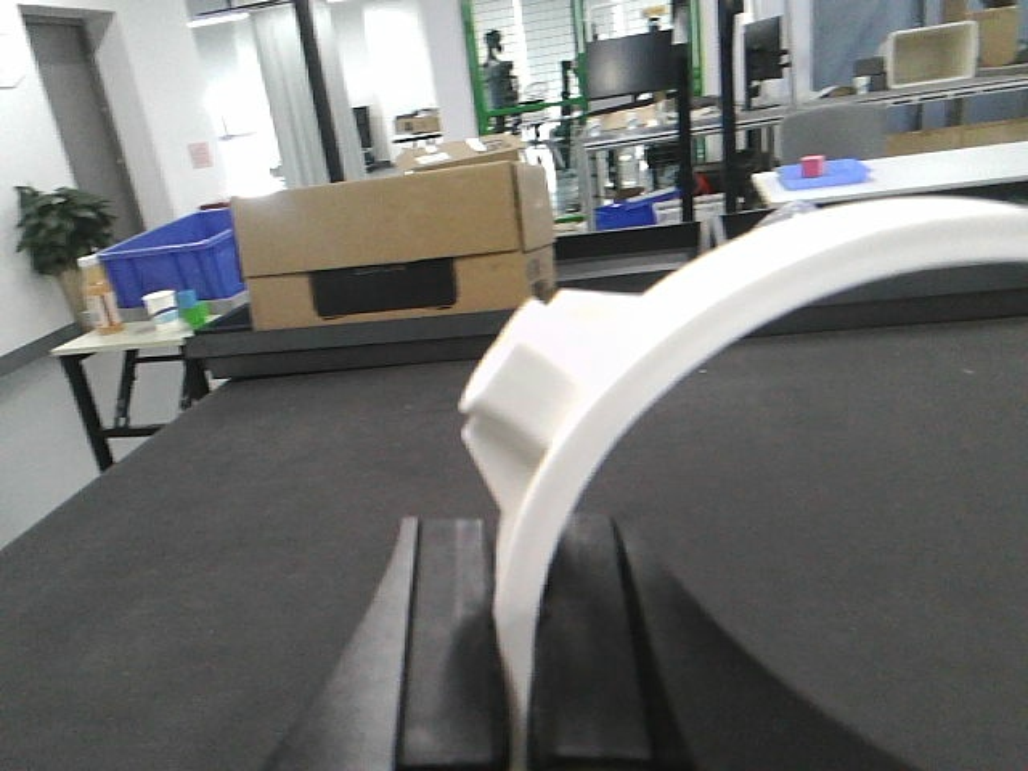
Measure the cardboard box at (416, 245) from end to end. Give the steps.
Real size ≈ 48.7 cm
Edge pixels: (242, 267), (552, 229)
Apparent size = √((552 − 242)² + (267 − 229)²) = 312 px
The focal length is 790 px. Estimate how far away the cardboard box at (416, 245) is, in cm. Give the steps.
Depth = focal length × real size / apparent size = 790 × 48.7 / 312 = 123.3 cm
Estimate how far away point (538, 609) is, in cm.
8.7
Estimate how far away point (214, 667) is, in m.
0.624
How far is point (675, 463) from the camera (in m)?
0.814
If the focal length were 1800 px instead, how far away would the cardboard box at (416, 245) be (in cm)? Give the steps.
Depth = focal length × real size / apparent size = 1800 × 48.7 / 312 = 281.0 cm
